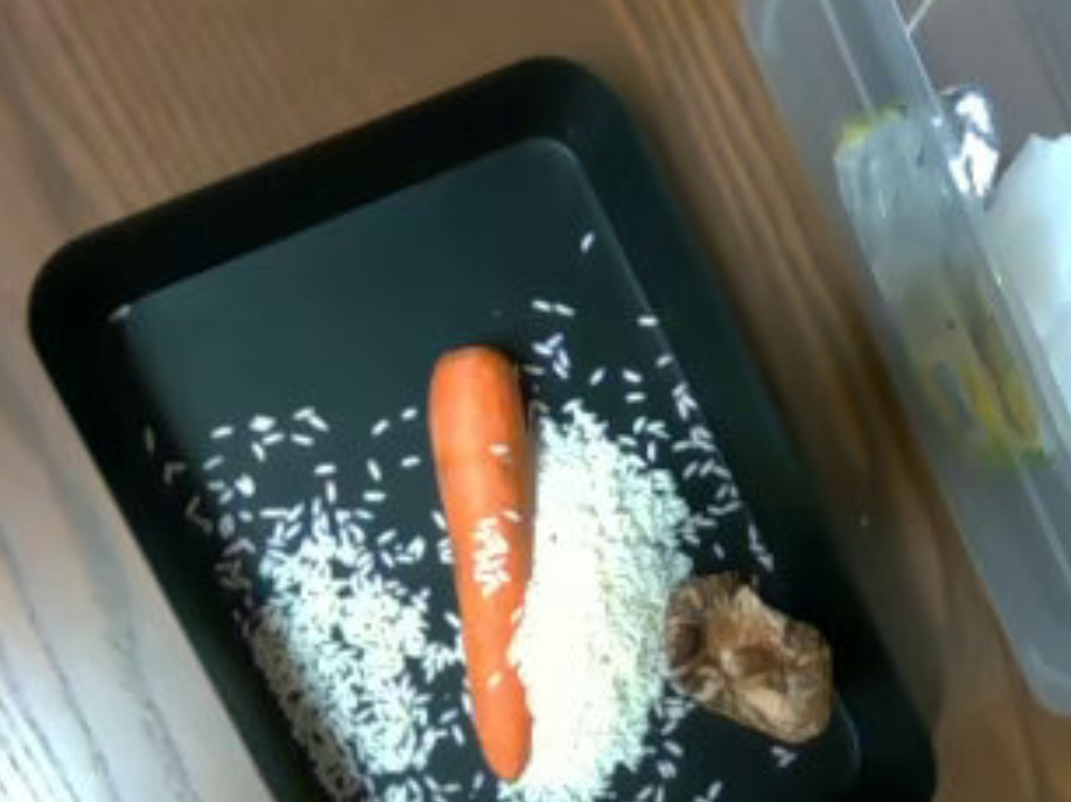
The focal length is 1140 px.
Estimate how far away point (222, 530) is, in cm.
35.7
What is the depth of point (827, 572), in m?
0.383
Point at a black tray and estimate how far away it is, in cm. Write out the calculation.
Pixel: (274, 295)
Edges: (222, 694), (767, 407)
Span in the image = √((767 - 222)² + (694 - 407)²) = 616 px
Actual span ≈ 19.7 cm
Depth = focal length · actual span / span in the image = 1140 · 19.7 / 616 = 36.5 cm
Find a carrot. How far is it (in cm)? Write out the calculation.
Pixel: (477, 411)
Edges: (465, 348), (527, 757)
Span in the image = √((527 - 465)² + (757 - 348)²) = 414 px
Actual span ≈ 13.1 cm
Depth = focal length · actual span / span in the image = 1140 · 13.1 / 414 = 36.1 cm
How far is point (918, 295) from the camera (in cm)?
37.2
